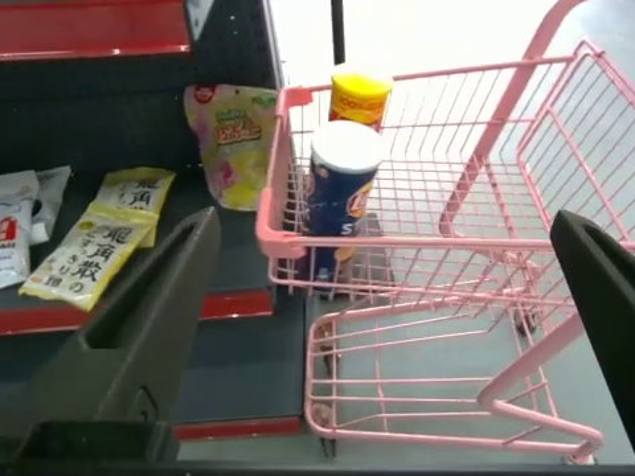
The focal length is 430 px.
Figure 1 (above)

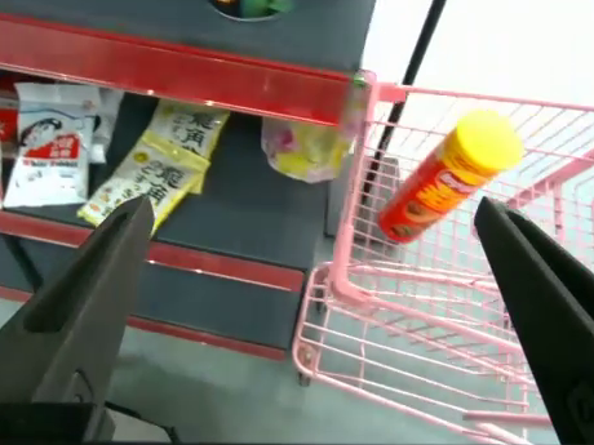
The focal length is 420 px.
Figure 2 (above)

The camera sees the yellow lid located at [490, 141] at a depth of 16.5 in.
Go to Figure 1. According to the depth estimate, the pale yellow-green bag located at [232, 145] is 28.0 in from the camera.
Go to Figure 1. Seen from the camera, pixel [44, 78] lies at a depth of 28.2 in.
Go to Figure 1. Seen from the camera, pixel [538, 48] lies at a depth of 24.2 in.
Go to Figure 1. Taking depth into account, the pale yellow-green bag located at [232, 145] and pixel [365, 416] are 26.7 in apart.
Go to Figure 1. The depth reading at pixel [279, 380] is 38.2 in.
